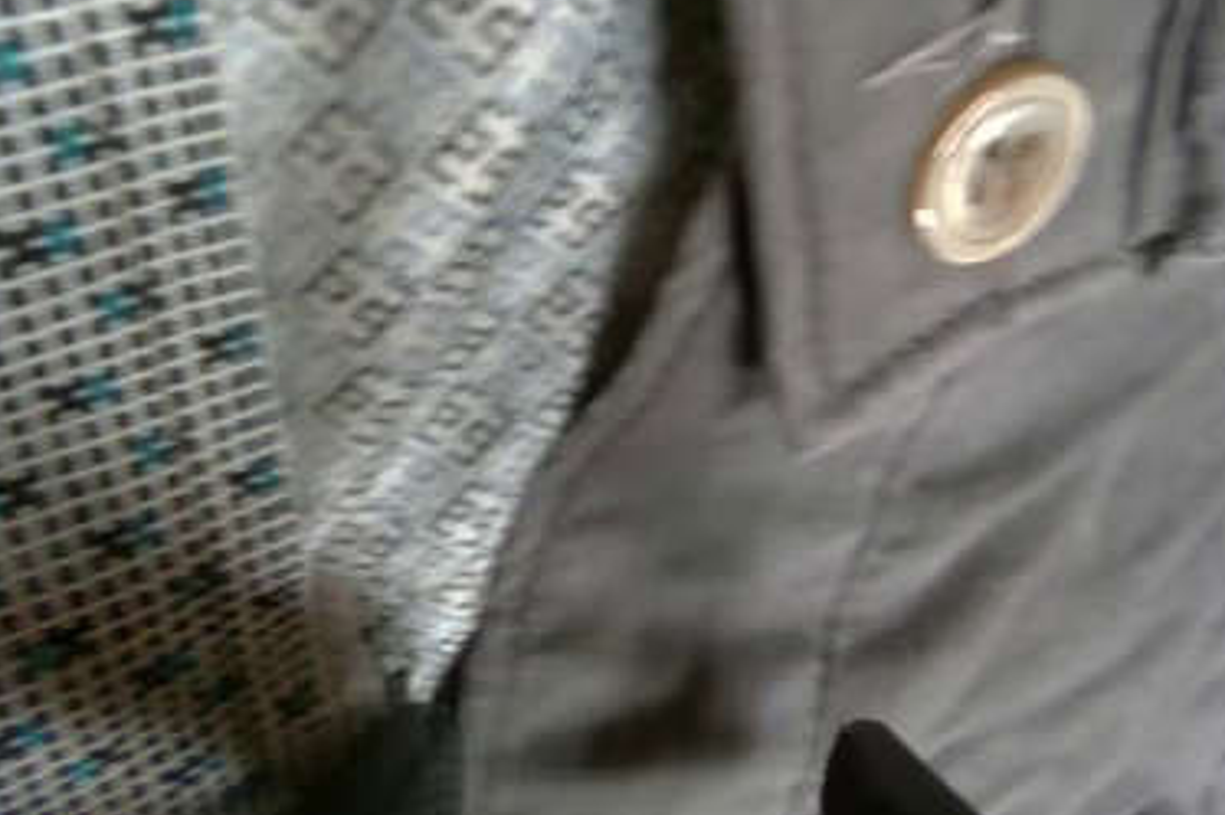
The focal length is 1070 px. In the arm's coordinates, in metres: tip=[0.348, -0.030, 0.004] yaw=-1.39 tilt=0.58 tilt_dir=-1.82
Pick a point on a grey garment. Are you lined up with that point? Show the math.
Grey garment: pixel (1108, 505)
Going straight down, the gripper lands at: (612, 717)
Gap right in the image ≈ 0.068 m
Gap up in the image ≈ -0.006 m (measured parallel to the ground, though from here the point appears above the landing spot)
Image right, in the arm's axes = (cos(yaw), sin(yaw)) = (cos(-1.39), sin(-1.39)) = (0.180, -0.984)
Image up, in the arm's axes = (-sin(yaw), cos(yaw)) = (0.984, 0.180)
Move = gap right × image right + gap up × image up = 0.068 × (0.180, -0.984) + (-0.006) × (0.984, 0.180) = (0.006, -0.068) m
Goal = tip + move = (0.348, -0.030) + (0.006, -0.068) = (0.354, -0.098) m
Distance to move = √(0.006² + (-0.068)²) = 0.068 m
Lined up (within 0.02 m)? 0.068 ≥ 0.02, so no
